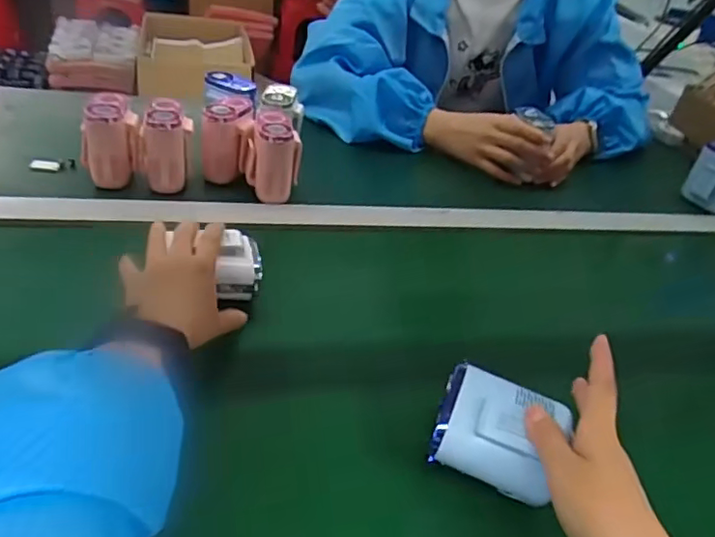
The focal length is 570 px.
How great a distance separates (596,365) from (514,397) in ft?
0.180

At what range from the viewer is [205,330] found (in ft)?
1.295

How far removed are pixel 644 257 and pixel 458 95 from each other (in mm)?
436

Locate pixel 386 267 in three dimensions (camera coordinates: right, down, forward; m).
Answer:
(0.056, -0.003, 1.121)

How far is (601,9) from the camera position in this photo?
3.246ft

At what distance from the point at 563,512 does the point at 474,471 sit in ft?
0.218

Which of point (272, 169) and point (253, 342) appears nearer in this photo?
point (272, 169)

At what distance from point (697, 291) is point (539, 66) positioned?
477 millimetres

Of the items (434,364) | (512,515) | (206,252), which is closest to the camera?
(512,515)

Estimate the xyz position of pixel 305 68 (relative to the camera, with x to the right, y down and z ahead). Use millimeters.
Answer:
(-81, -312, 892)

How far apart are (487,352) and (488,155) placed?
1.313 feet

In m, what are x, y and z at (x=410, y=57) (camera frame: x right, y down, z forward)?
(0.088, -0.352, 0.955)

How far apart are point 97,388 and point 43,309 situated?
312 millimetres

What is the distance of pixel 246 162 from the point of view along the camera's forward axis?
65.0 cm

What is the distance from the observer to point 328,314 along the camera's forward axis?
3.893ft

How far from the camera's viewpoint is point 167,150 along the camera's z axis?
59.9cm

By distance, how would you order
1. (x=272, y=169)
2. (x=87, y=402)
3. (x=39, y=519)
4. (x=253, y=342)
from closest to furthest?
(x=39, y=519) → (x=87, y=402) → (x=272, y=169) → (x=253, y=342)

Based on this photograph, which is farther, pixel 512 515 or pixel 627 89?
pixel 627 89

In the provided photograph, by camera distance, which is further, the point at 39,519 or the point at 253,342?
the point at 253,342

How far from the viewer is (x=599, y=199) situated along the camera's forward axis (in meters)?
0.820

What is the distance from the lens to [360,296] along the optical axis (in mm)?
1158

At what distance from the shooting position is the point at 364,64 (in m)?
0.870

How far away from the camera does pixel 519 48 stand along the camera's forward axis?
100.4cm
